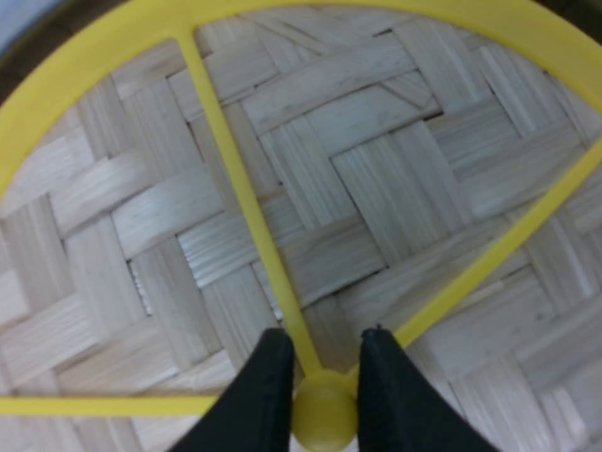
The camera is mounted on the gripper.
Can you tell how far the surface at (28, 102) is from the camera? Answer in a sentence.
Seen from the camera, the surface at (28, 102) lies at a depth of 13.0cm.
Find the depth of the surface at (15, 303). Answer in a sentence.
The surface at (15, 303) has a depth from the camera of 12.6cm.
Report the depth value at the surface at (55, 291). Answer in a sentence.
From where the picture was taken, the surface at (55, 291) is about 12.5cm away.
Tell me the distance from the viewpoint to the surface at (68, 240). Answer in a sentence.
The surface at (68, 240) appears at a camera distance of 12.6cm.
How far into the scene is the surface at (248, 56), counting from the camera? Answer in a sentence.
The z-distance from the camera to the surface at (248, 56) is 13.1cm.
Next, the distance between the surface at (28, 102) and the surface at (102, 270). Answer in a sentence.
The real-world distance between the surface at (28, 102) and the surface at (102, 270) is approximately 4.2cm.
